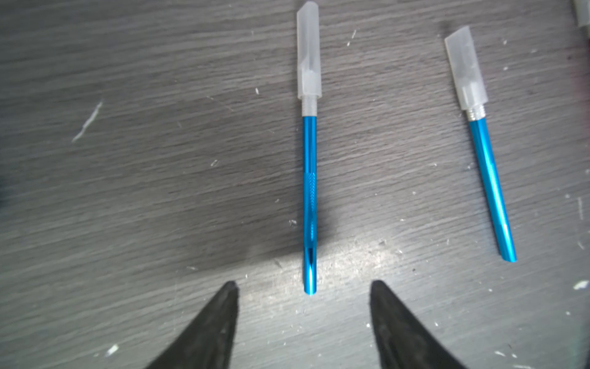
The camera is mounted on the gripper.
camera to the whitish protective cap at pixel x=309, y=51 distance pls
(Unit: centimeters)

Around 10.4cm.

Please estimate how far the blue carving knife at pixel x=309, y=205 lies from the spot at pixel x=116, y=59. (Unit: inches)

Straight line: 4.5in.

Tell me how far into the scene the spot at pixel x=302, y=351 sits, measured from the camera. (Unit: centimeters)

I'd estimate 12.7cm.

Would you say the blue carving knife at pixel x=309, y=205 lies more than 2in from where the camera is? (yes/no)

Yes

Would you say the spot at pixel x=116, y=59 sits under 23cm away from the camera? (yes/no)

Yes

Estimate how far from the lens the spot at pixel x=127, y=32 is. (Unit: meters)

0.096m from the camera.

